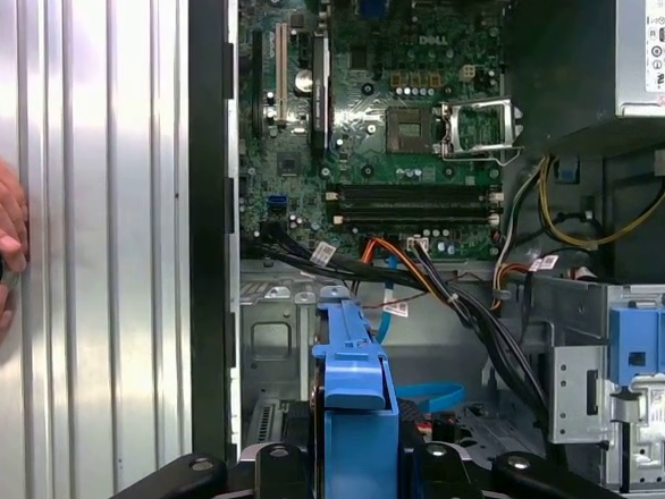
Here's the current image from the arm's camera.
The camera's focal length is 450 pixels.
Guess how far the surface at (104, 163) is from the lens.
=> Roughly 407 millimeters.
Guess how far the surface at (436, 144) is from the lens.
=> Roughly 415 millimeters.
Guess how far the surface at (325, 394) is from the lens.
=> Roughly 127 millimeters.
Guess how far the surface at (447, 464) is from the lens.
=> Roughly 106 millimeters.
